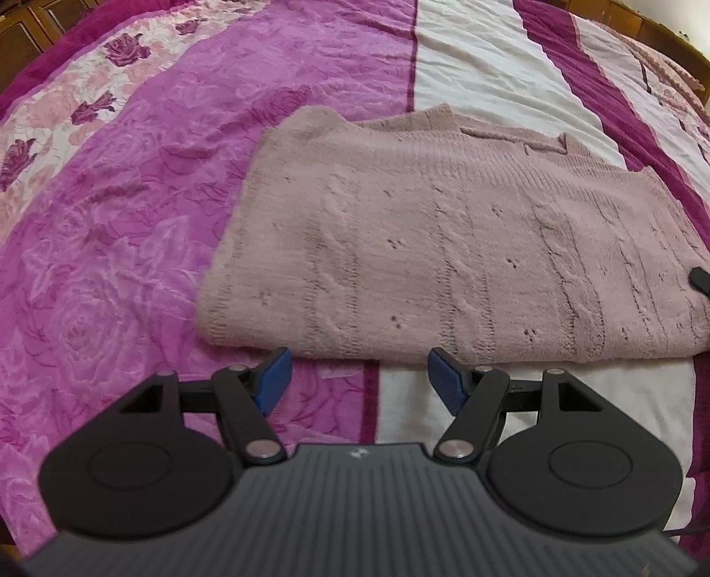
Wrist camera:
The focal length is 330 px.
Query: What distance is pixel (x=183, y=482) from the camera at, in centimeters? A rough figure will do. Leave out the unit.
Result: 4
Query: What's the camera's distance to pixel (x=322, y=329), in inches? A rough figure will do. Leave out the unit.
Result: 7
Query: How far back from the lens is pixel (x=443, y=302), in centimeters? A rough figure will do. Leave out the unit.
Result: 18
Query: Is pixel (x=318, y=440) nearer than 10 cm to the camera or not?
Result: no
